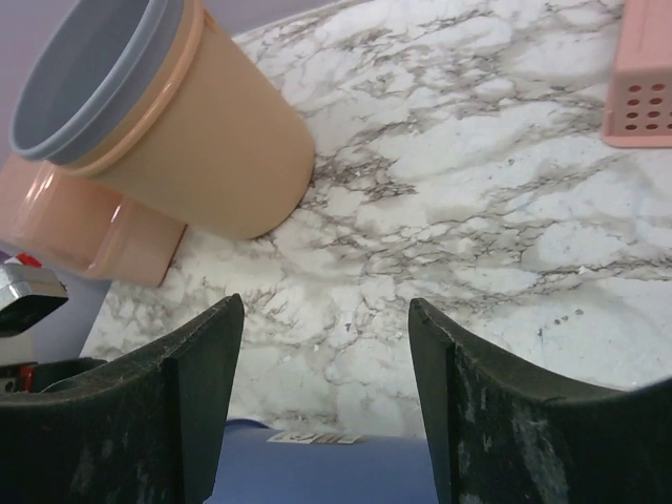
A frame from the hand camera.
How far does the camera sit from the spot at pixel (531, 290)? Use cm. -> 37.1 cm
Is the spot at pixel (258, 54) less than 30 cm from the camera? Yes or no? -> no
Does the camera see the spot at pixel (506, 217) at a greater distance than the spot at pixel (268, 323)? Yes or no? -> no
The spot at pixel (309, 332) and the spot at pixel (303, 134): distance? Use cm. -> 26.2 cm
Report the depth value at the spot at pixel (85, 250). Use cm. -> 55.4 cm
